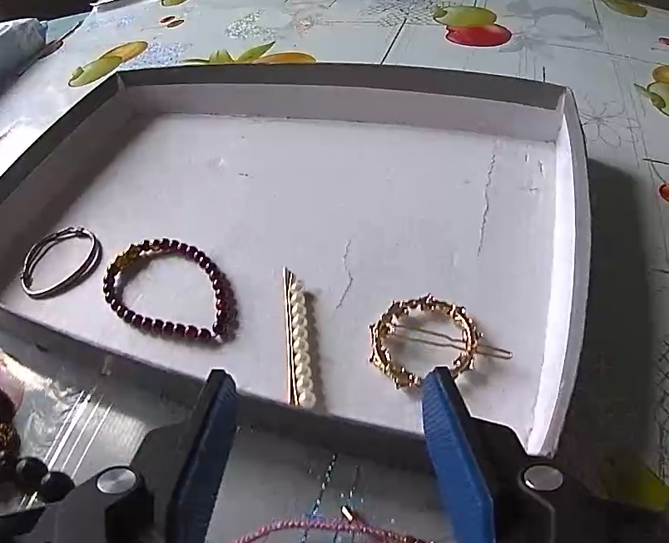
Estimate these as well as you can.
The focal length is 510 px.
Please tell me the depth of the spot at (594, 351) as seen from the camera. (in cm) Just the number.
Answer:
17.8
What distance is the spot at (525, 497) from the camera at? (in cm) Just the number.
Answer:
7.3
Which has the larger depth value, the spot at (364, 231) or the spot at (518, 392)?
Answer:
spot at (364, 231)
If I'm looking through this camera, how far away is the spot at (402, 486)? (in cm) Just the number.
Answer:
15.7
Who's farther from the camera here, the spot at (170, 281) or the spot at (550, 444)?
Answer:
spot at (170, 281)
